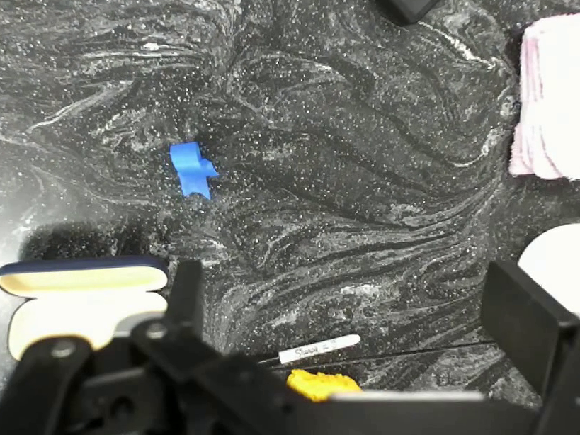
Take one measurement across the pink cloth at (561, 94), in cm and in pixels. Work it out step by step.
True span ≈ 14.2 cm
Opposite edges: (553, 178), (570, 15)
Span in the image = √((570 − 553)² + (178 − 15)²) = 164 px
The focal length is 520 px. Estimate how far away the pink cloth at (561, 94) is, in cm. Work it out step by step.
Depth = focal length × true span ÷ span in the image = 520 × 14.2 ÷ 164 = 45.0 cm
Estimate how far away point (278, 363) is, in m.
0.556
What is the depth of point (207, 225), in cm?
50.3
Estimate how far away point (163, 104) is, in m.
0.465
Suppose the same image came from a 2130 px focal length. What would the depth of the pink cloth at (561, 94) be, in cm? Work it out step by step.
Depth = focal length × true span ÷ span in the image = 2130 × 14.2 ÷ 164 = 184.4 cm
